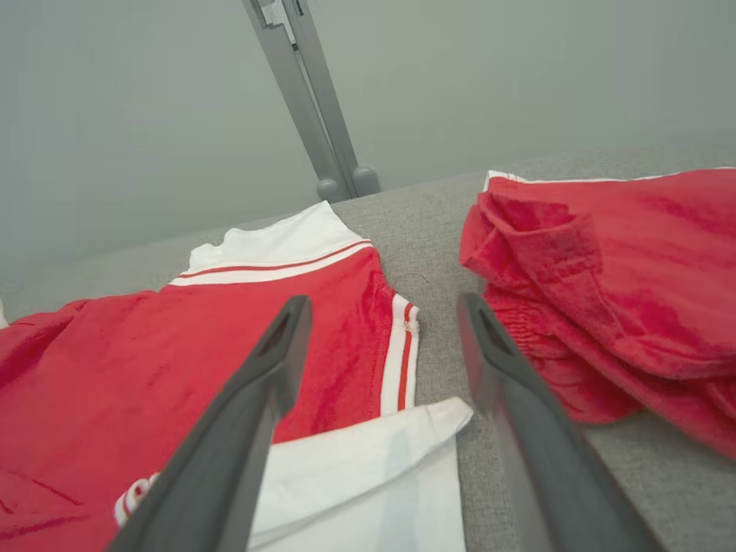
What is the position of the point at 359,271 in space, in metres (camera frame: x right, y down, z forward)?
(-0.005, -0.003, 0.226)

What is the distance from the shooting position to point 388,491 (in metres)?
0.146

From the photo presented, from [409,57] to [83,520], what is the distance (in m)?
0.507

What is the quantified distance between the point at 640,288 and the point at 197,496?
0.463 ft

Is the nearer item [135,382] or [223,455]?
[223,455]

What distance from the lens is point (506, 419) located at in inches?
2.90

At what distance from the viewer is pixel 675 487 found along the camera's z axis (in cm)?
12.8

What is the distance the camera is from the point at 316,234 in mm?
272

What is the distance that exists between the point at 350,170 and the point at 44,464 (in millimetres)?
477

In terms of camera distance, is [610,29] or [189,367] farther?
[610,29]

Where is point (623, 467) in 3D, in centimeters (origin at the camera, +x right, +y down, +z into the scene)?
(9.4, 7.0, 13.5)

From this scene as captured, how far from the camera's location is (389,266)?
234 mm

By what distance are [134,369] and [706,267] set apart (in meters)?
0.284

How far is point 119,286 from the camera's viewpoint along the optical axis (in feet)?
0.949

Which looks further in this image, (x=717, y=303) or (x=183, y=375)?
(x=183, y=375)

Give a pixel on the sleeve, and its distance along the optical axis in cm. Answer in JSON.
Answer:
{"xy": [370, 453], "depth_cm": 15.4}

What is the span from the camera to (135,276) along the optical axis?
292mm

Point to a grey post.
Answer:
[305,103]

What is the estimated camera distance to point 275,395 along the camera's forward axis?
82 mm
